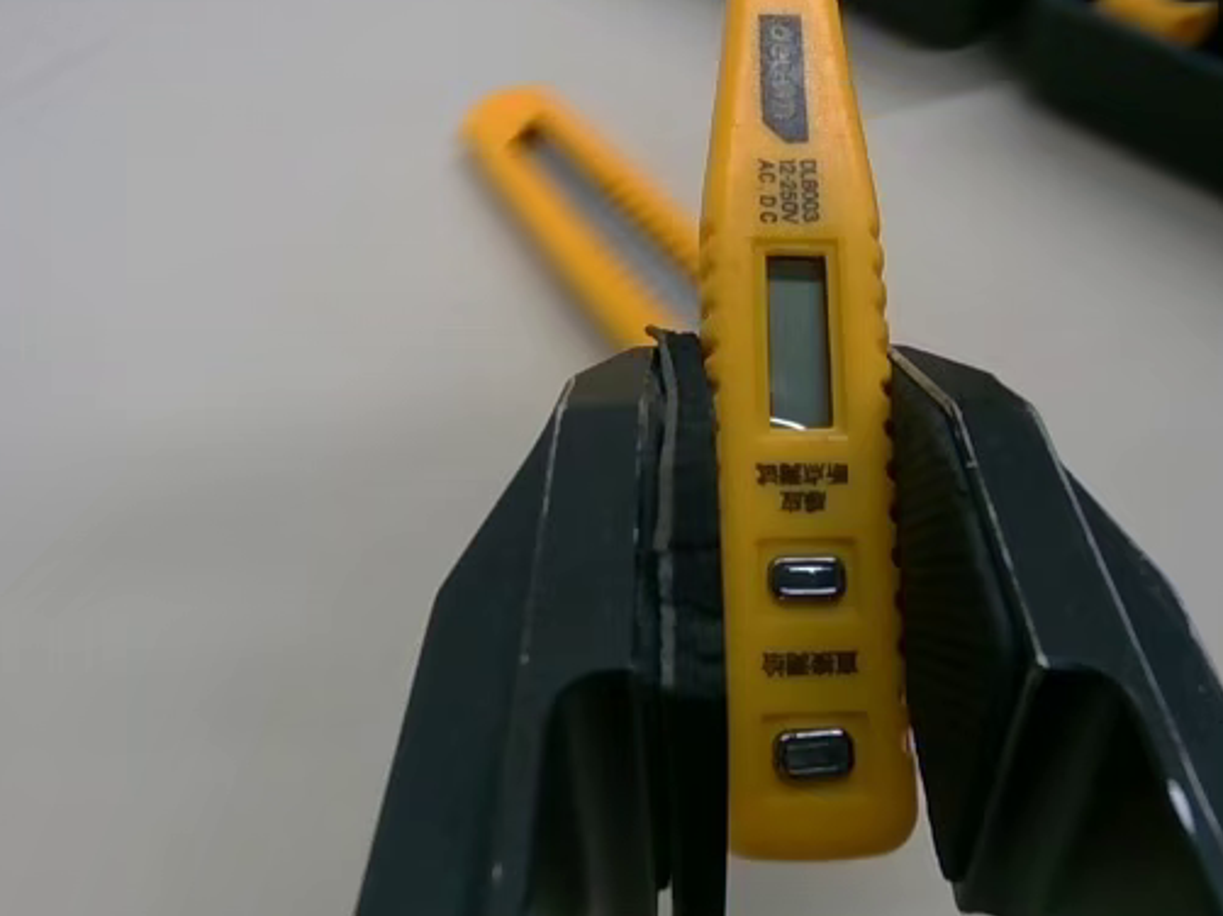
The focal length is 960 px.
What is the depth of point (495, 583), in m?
0.061
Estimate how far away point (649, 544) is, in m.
0.063
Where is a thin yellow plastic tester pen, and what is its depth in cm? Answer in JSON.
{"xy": [797, 313], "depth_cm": 8.3}
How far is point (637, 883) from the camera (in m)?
0.063
